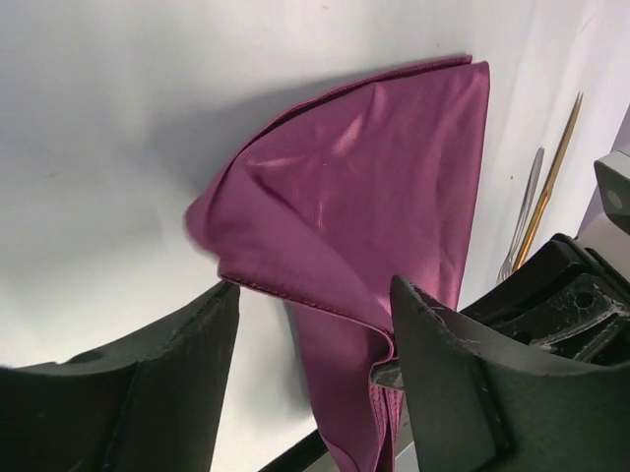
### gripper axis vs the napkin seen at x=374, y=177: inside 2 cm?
no

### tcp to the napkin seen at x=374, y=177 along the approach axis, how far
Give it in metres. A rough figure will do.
0.09 m

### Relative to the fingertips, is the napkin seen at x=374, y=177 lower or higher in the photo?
higher

